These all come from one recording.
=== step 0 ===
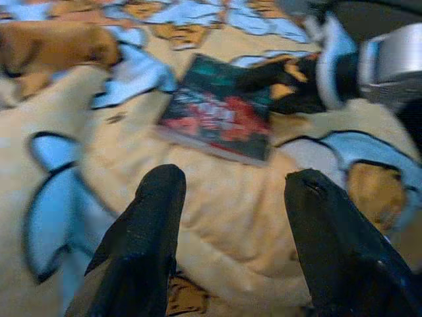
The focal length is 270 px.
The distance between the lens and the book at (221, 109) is 0.346 metres.
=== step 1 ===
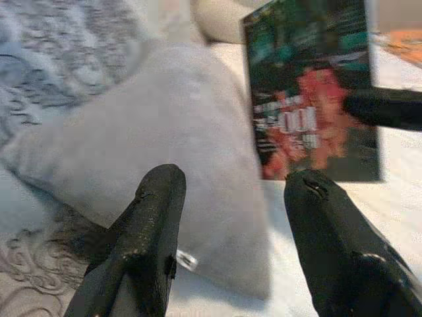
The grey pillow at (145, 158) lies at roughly 0.228 metres from the camera.
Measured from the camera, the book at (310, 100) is 0.268 metres away.
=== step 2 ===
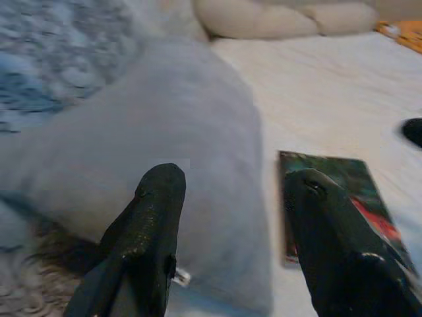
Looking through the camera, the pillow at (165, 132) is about 0.240 metres away.
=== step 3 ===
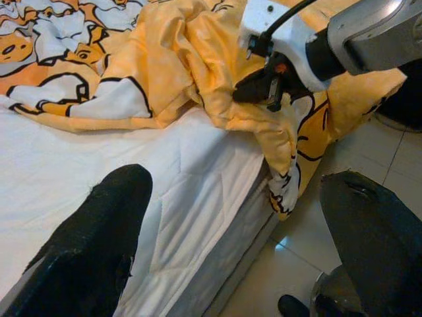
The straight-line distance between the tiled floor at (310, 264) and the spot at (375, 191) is 0.873 metres.
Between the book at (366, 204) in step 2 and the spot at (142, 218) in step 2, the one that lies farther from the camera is the book at (366, 204) in step 2.
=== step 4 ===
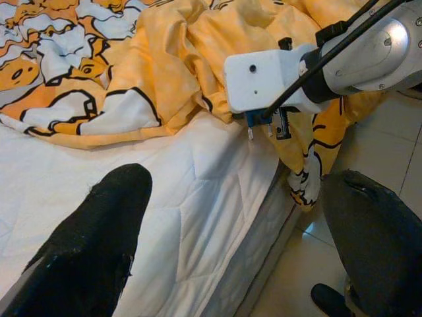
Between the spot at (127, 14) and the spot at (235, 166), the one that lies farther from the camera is the spot at (127, 14).
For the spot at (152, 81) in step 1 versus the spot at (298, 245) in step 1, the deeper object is the spot at (152, 81) in step 1.
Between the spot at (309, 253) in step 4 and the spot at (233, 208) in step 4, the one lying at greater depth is the spot at (309, 253) in step 4.
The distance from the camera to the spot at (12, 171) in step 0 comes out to 0.213 metres.
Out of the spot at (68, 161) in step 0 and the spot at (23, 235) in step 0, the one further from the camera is the spot at (68, 161) in step 0.
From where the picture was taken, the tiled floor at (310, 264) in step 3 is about 0.848 metres away.
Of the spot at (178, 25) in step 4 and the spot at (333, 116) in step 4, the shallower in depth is the spot at (178, 25) in step 4.
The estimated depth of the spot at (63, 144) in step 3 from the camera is 0.352 metres.
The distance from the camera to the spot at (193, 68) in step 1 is 0.324 metres.
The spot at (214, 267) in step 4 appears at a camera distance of 0.317 metres.
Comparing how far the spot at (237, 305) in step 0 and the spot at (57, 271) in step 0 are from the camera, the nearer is the spot at (57, 271) in step 0.
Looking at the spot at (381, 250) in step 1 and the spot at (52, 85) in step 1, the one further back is the spot at (52, 85) in step 1.
